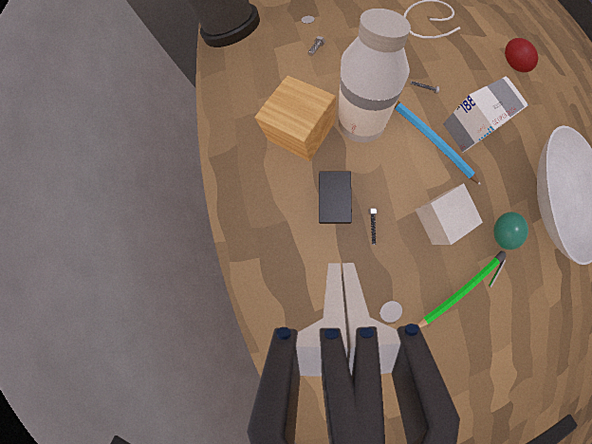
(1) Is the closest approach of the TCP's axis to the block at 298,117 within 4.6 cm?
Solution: no
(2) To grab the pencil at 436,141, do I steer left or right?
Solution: right
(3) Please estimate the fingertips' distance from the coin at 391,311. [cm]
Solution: 11.7 cm
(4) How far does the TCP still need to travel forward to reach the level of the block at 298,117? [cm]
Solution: 9.0 cm
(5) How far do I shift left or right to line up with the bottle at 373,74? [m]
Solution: right 0.022 m
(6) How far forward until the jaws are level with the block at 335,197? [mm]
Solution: 93 mm
